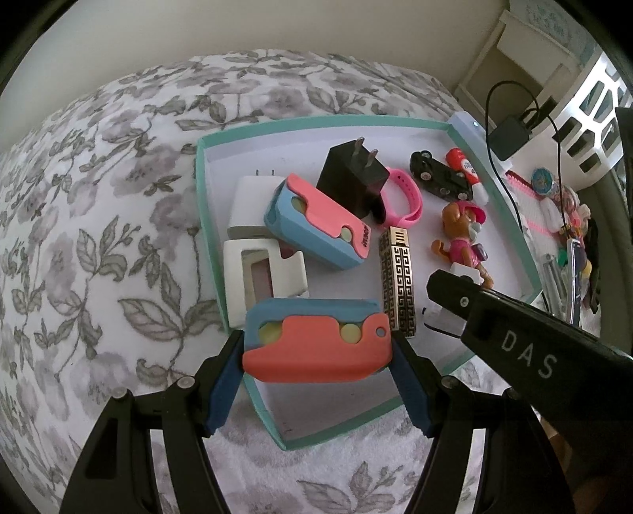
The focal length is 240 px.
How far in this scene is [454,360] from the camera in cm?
15.7

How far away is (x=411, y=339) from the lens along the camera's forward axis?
165 millimetres

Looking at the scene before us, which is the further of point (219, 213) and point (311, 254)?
point (219, 213)

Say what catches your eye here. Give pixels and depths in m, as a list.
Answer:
- black charger (353, 178): 0.142 m
- gold patterned lighter (397, 276): 0.155 m
- teal-rimmed white tray (206, 185): 0.157 m
- blue-and-coral case (316, 339): 0.102 m

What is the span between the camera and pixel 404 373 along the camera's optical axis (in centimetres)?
8.6

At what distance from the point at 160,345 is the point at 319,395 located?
0.371ft

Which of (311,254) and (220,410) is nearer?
(220,410)

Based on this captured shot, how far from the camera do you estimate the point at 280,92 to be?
0.743 ft

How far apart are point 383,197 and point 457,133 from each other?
0.177m

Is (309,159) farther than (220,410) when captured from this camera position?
Yes

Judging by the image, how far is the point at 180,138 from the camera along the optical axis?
18.9 cm

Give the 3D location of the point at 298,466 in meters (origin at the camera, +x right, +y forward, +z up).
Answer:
(-0.011, 0.126, -0.132)

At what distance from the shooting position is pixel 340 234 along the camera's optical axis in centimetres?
14.8

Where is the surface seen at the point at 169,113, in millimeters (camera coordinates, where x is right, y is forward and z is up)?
(-168, 198, 183)

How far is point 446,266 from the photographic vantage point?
189 millimetres

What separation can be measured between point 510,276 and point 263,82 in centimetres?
37.7

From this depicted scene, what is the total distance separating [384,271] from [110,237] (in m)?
0.226

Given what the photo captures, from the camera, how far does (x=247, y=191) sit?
0.150m
